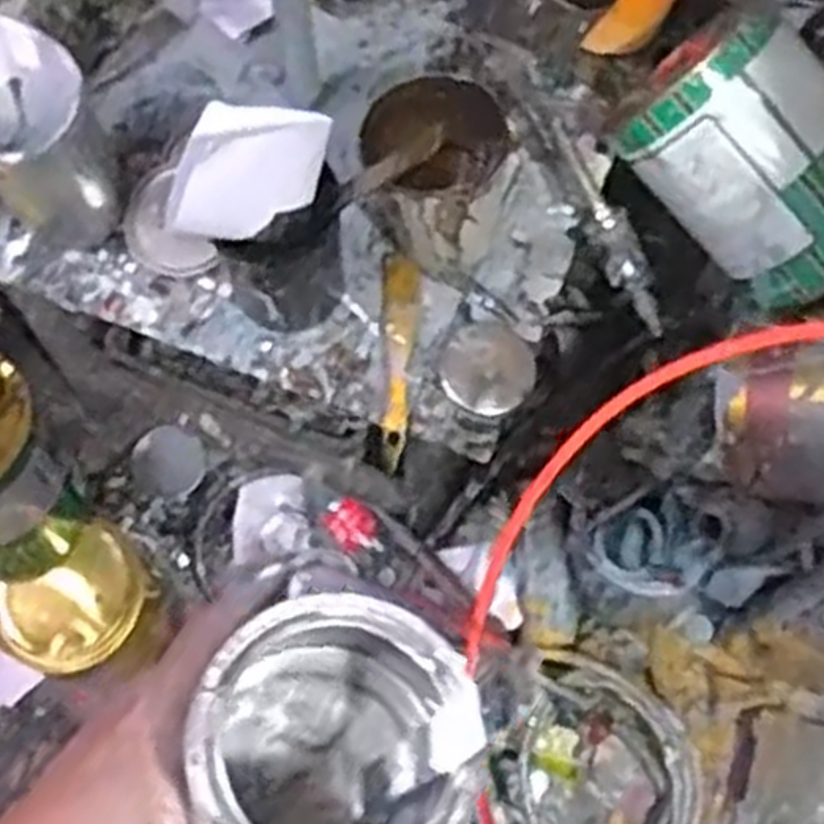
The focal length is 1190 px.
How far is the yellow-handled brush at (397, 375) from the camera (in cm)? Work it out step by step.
Opposite edges: (403, 256), (395, 469)
Real size parallel to the image plane ≈ 17.3 cm
Size in pixels = √((403 − 395)² + (469 − 256)²) = 213 px
Distance from the camera = focal length × real size ÷ size in pixels = 1190 × 17.3 ÷ 213 = 96.7 cm
